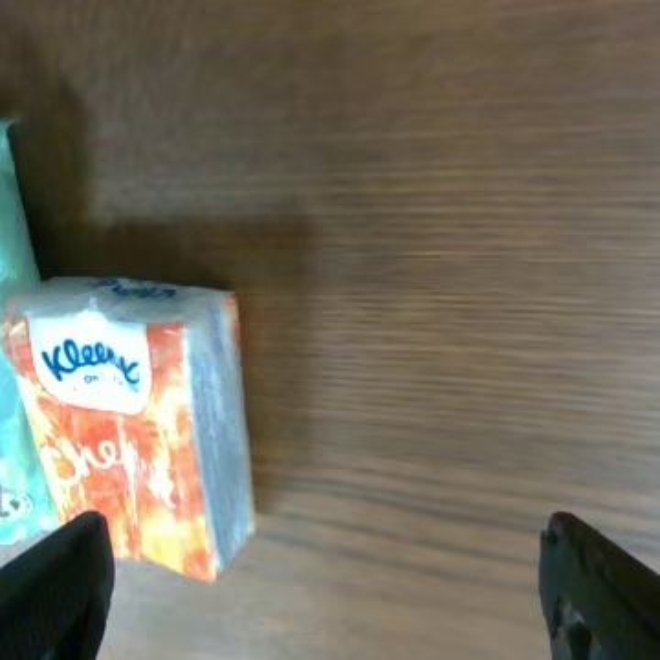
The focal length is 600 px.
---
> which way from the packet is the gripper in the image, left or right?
Right
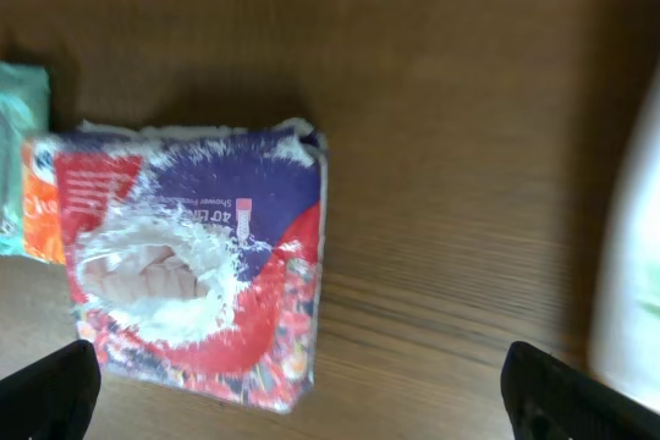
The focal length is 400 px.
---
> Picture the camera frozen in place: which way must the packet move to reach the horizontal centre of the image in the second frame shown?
Right
